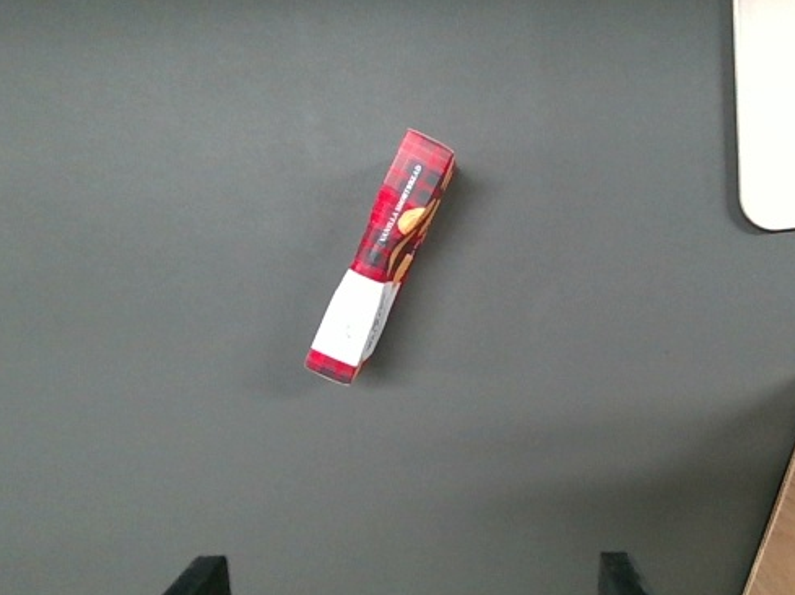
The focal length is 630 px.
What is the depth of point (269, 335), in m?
0.614
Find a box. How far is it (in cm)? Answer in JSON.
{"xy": [382, 257], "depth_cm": 49.7}
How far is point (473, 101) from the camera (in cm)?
57.9
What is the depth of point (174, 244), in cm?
59.8
